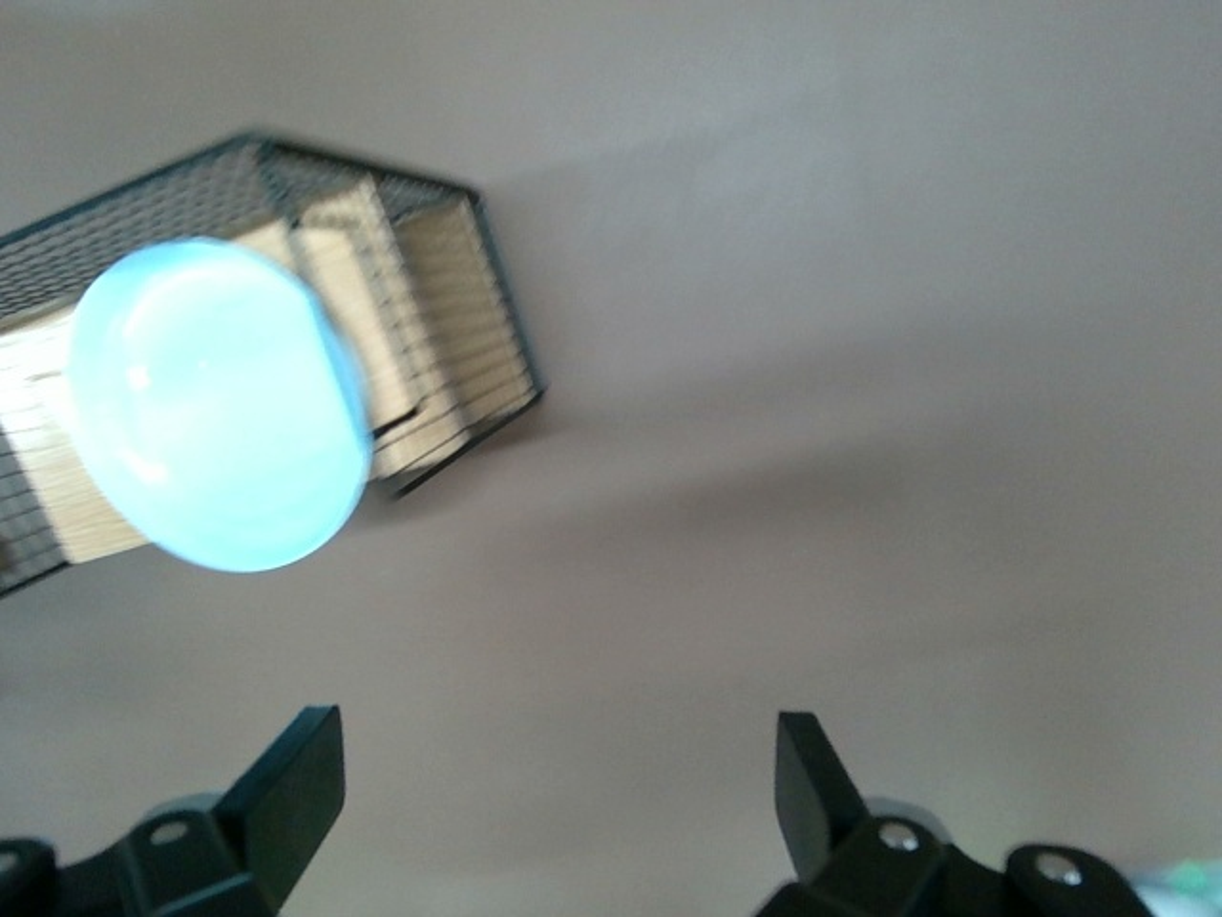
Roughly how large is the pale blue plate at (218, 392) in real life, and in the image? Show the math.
Real size ~ 18.6 cm
Opposite edges: (191, 239), (242, 569)
Size in pixels = sqrt((242 - 191)**2 + (569 - 239)**2) = 334 px
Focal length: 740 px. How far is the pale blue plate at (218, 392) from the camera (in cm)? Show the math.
Distance = focal length * real size / size in pixels = 740 * 18.6 / 334 = 41.2 cm
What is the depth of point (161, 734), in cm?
72.0
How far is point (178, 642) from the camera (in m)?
0.684
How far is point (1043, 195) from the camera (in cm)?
46.5
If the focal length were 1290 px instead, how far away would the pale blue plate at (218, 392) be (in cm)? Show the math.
Distance = focal length * real size / size in pixels = 1290 * 18.6 / 334 = 71.8 cm
